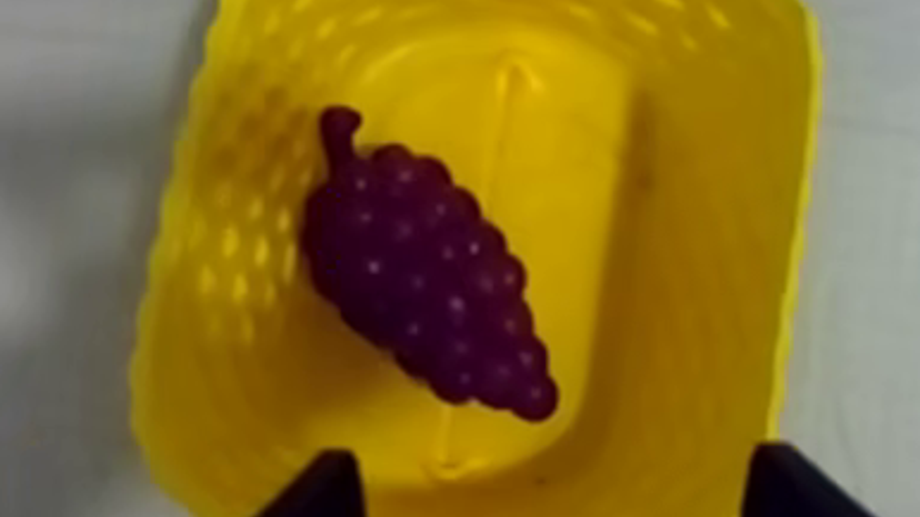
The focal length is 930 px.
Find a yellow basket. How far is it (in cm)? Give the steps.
Location: (778, 146)
Edges: (168, 184), (795, 293)
Size in the image = sqrt((795 - 168)^2 + (293 - 184)^2) = 636 px
Real size: about 19.0 cm
Distance from the camera = focal length * real size / size in the image = 930 * 19.0 / 636 = 27.8 cm
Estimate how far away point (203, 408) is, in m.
0.289
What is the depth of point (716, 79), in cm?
33.4
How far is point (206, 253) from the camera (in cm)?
29.1
